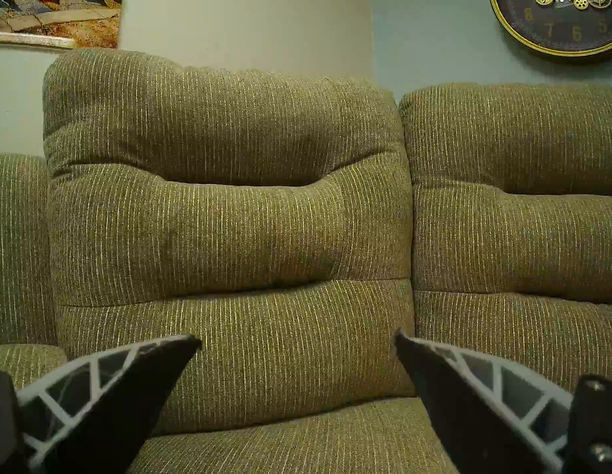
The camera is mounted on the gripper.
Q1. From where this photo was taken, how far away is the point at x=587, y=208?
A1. about 20.9in

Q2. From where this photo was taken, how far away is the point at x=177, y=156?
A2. about 21.4in

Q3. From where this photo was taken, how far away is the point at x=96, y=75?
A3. about 19.0in

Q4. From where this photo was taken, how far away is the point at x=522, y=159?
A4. about 23.7in

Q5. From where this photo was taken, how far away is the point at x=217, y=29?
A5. about 40.6in

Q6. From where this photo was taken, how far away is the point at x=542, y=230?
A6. about 21.5in

